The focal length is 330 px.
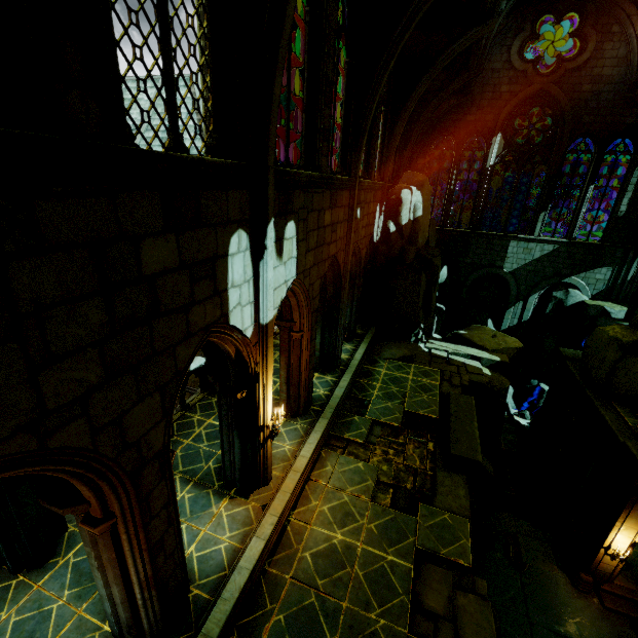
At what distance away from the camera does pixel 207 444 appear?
29.9 feet

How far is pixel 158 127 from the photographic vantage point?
3738 mm

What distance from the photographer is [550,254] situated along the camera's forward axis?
79.9 ft

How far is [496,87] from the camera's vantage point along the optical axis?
22.2 metres

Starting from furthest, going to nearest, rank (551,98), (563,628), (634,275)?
1. (634,275)
2. (551,98)
3. (563,628)

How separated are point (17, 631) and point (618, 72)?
1336 inches

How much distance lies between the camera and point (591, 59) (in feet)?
66.2

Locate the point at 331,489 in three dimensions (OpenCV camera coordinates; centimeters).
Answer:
(31, 428, 828)

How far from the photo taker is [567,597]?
1313cm

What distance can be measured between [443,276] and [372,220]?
14.0 meters

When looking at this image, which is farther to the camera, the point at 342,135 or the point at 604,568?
the point at 604,568

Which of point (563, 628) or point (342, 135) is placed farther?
point (563, 628)

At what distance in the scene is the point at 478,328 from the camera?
59.3ft

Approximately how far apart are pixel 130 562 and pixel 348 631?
3916 millimetres

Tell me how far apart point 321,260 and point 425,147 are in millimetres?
20914

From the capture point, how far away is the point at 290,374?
9.97 m

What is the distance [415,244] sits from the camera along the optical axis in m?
16.8

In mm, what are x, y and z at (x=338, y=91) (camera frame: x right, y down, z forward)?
(561, -6490, 9368)

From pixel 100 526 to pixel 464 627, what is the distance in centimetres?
637

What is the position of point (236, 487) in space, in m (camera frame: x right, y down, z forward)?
(-1.91, 3.93, 7.69)

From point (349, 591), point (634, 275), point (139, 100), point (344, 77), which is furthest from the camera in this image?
point (139, 100)

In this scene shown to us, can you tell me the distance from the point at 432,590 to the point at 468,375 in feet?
30.5

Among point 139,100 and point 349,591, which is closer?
point 349,591
